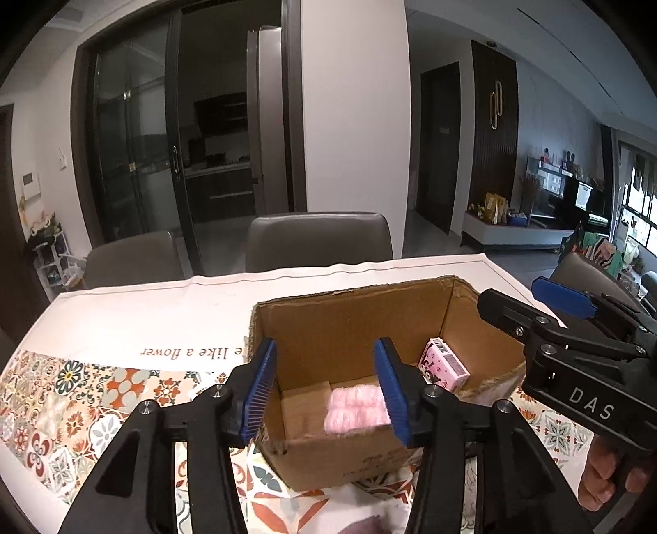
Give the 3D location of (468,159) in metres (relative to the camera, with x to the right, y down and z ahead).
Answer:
(1.452, -1.211, 2.059)

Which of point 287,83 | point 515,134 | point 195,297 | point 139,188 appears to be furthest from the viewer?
point 515,134

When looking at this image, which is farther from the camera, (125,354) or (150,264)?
(150,264)

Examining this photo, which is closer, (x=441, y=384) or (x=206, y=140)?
(x=441, y=384)

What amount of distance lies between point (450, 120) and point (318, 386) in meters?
3.035

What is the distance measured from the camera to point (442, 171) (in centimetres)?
260.2

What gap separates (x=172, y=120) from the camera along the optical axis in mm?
1022

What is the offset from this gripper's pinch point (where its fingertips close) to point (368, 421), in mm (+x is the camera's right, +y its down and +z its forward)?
(39, 95, 73)

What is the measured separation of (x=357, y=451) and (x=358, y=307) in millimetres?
148

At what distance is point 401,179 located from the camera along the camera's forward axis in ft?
4.290

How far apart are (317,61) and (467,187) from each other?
1.962 m

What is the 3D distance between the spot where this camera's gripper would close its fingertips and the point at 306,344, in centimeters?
14.3

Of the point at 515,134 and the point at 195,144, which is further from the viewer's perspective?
the point at 195,144

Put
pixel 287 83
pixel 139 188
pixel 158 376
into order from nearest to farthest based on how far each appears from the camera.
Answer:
pixel 158 376
pixel 287 83
pixel 139 188

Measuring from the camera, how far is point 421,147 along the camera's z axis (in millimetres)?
2955

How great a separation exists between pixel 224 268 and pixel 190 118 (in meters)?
2.288

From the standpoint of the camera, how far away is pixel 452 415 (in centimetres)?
6.3

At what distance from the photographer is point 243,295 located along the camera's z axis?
0.510 meters

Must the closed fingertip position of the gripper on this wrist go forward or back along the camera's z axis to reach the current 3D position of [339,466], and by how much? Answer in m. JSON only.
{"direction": "forward", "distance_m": 0.020}

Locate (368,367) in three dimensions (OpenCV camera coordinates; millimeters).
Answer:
(56, 114, 310)

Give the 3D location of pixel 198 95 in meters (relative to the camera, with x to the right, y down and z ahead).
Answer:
(-1.642, -2.394, 2.324)

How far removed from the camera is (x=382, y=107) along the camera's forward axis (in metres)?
1.082

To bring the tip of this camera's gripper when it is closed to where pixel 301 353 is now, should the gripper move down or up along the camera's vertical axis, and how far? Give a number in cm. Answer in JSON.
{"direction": "down", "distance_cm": 4.8}

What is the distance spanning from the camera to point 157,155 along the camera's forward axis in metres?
1.132

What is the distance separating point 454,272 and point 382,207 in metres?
0.908

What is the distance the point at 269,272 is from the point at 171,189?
118.7cm

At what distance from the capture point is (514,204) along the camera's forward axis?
7.275 feet
